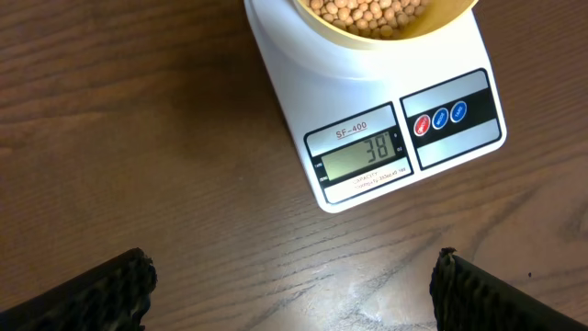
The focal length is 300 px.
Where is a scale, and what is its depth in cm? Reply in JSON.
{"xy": [303, 84], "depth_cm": 20.4}
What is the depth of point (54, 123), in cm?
21.8
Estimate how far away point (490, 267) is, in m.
0.240
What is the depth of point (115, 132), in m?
0.221
